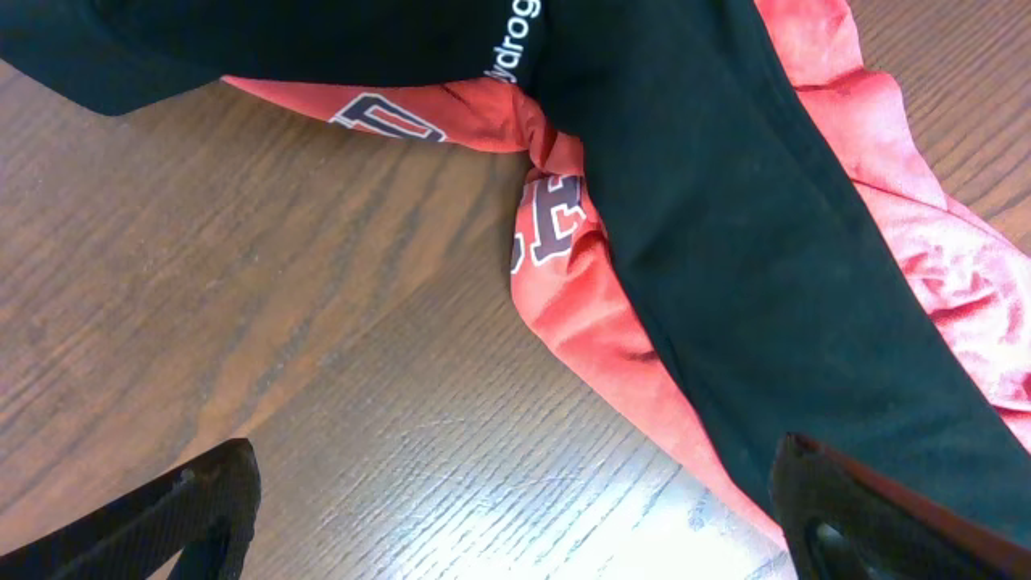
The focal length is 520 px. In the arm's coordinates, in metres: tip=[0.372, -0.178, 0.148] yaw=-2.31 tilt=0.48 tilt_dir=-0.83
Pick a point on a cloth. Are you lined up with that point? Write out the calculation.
Cloth: at (964, 268)
Spot straight below the gripper: (497, 377)
Offset right in the image ≈ 0.225 m
Offset up in the image ≈ 0.053 m
Image right, in the arm's axes = (cos(yaw), sin(yaw)) = (cos(-2.31), sin(-2.31)) = (-0.674, -0.739)
Image up, in the arm's axes = (-sin(yaw), cos(yaw)) = (0.739, -0.674)
Move = offset right × image right + offset up × image up = 0.225 × (-0.674, -0.739) + 0.053 × (0.739, -0.674) = (-0.112, -0.202) m
New position = tip + move = (0.372, -0.178) + (-0.112, -0.202) = (0.260, -0.380) m
Length of the move = √((-0.112)² + (-0.202)²) = 0.231 m
Lined up (within 0.02 m)? 0.231 ≥ 0.02, so no
